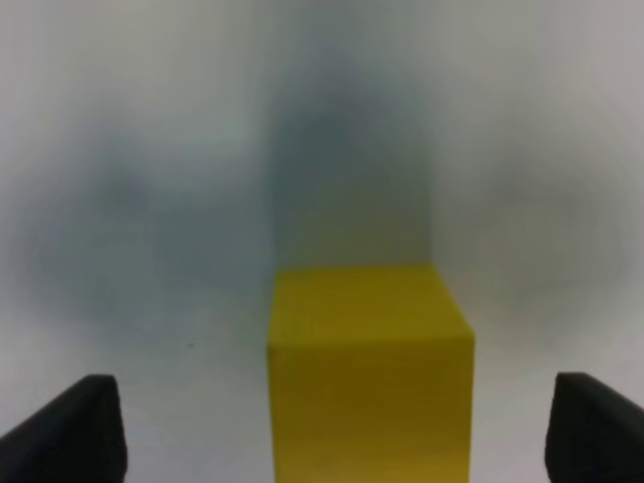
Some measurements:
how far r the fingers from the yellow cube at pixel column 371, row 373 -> approximately 0.4 in
